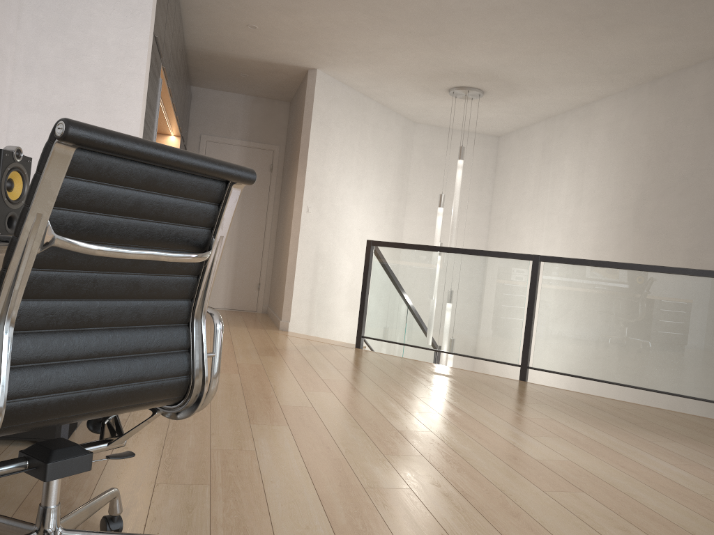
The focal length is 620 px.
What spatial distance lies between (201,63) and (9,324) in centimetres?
603

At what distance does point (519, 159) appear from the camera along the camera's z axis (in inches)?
310

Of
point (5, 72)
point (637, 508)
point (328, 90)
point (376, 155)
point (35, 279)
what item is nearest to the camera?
point (35, 279)

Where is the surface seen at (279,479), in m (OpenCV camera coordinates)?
(-0.28, 0.76, 2.22)

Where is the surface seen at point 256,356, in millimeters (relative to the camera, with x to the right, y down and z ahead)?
(-764, 674, 4688)

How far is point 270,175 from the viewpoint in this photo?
7838mm

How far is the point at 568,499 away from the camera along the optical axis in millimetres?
2339

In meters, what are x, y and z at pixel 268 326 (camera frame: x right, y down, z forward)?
(-0.95, 0.63, 6.58)

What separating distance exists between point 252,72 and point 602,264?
4.16m

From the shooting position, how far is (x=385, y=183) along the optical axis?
7.71m

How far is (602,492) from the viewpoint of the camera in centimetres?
246

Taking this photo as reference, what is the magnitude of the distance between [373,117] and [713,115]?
3643 mm

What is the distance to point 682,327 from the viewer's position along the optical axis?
4.33m

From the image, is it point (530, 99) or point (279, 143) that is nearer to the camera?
point (530, 99)

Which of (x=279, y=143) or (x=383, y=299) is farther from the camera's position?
(x=279, y=143)

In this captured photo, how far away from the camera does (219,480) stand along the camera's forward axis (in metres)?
2.15

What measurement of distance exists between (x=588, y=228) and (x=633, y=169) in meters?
0.80

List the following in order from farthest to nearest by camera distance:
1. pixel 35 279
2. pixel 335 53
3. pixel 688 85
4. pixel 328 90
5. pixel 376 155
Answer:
pixel 376 155 > pixel 328 90 > pixel 335 53 > pixel 688 85 > pixel 35 279

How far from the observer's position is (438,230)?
21.3 ft

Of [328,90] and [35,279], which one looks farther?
[328,90]

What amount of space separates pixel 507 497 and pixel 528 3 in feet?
11.1

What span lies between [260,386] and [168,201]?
2583 millimetres

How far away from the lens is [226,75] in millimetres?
6915
